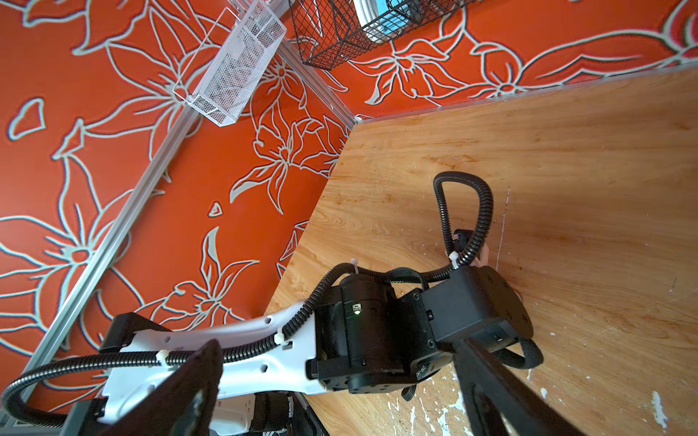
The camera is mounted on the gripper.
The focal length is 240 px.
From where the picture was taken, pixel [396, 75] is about 0.640 metres away.
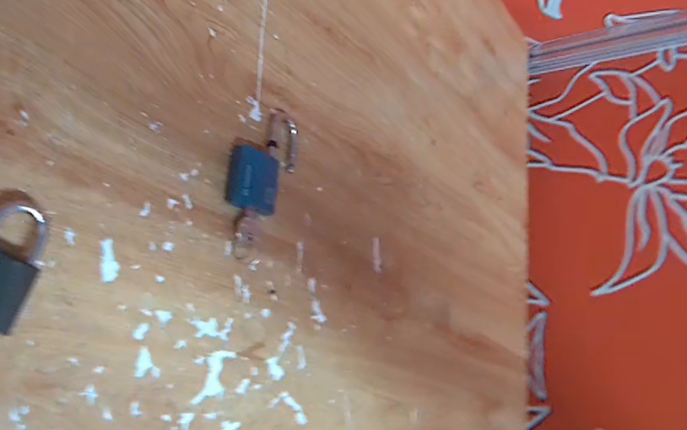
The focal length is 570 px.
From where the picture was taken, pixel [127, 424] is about 0.294 metres away.
